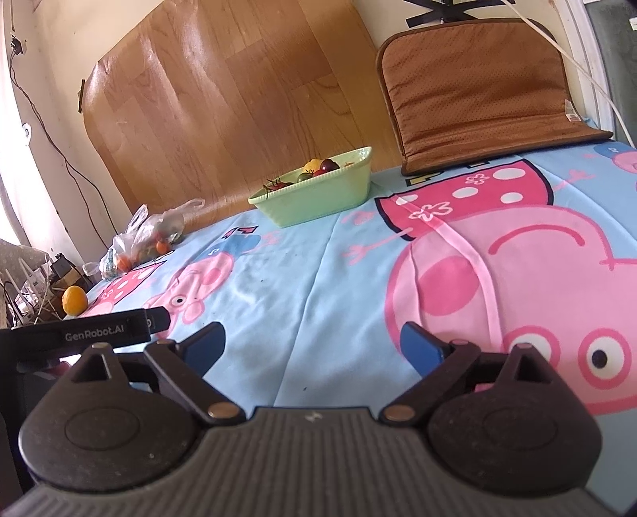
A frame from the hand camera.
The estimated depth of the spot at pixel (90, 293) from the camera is 56.9 centimetres.
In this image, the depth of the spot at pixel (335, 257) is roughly 26.4 centimetres.
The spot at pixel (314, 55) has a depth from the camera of 43.8 centimetres.
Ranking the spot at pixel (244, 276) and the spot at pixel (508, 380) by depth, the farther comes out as the spot at pixel (244, 276).
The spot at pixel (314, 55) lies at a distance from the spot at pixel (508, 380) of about 54.1 centimetres.
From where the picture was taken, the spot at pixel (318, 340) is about 18.2 centimetres away.
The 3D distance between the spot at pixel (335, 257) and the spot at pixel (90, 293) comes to 63.6 centimetres.
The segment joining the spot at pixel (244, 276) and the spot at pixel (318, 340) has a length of 15.0 centimetres.
